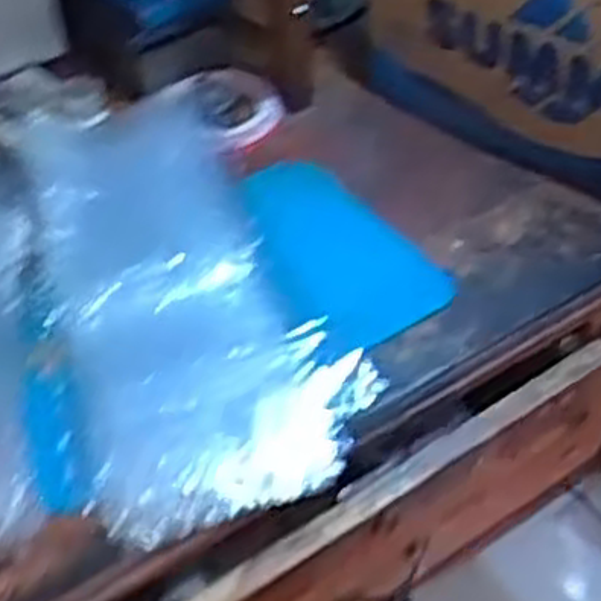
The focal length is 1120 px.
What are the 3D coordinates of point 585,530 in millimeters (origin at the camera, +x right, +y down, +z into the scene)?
(386, 312, 1496)

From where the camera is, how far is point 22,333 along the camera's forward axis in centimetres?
71.9

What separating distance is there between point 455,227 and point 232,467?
0.831 feet

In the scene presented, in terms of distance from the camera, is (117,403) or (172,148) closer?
(117,403)

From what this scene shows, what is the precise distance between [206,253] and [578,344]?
261 millimetres

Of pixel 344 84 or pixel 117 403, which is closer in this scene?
pixel 117 403

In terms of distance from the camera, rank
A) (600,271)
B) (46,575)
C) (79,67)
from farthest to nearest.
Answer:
(79,67) → (600,271) → (46,575)

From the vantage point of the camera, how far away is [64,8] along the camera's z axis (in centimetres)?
91.6

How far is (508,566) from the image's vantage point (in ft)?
4.72

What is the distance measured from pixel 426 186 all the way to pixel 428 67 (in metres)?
0.09

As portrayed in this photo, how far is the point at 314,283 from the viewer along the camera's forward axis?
0.74m

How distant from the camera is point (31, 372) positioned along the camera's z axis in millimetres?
701

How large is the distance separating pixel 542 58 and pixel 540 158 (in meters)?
0.09

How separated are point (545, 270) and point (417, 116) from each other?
0.19 m

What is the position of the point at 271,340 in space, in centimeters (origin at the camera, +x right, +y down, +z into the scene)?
(-1.8, 2.5, 71.0)

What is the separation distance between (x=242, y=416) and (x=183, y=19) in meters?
0.36

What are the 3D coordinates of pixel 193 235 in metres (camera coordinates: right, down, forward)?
(-0.072, -0.045, 0.775)

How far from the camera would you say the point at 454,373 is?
0.70m

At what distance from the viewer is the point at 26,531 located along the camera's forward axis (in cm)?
62.1

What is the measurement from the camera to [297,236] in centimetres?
78.0

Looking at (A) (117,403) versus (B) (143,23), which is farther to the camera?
(B) (143,23)

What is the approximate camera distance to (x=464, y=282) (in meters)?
0.75

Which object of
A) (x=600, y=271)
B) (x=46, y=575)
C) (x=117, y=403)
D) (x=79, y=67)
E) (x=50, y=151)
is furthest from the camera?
(x=79, y=67)
